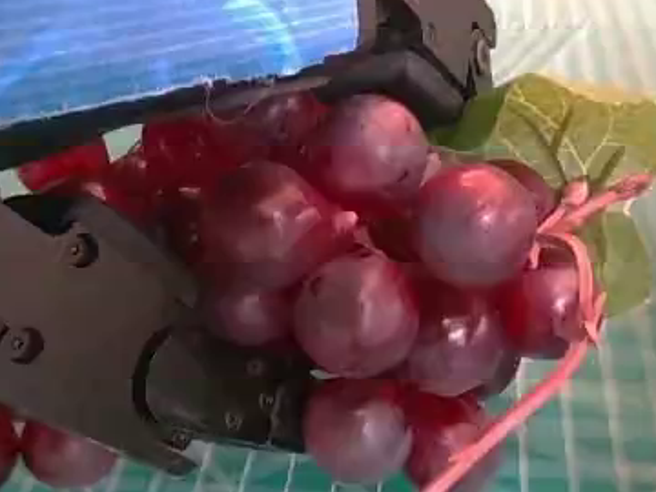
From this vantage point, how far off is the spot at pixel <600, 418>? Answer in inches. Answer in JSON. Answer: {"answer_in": 6.1}
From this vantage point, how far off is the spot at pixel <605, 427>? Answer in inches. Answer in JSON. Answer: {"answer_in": 6.1}
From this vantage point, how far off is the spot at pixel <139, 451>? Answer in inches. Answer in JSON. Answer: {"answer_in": 3.6}
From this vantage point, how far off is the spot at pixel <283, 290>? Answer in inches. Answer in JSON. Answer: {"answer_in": 3.9}
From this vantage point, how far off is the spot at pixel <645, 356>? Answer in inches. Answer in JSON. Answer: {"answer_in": 6.6}
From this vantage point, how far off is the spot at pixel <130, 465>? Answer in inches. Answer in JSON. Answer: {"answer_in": 6.4}
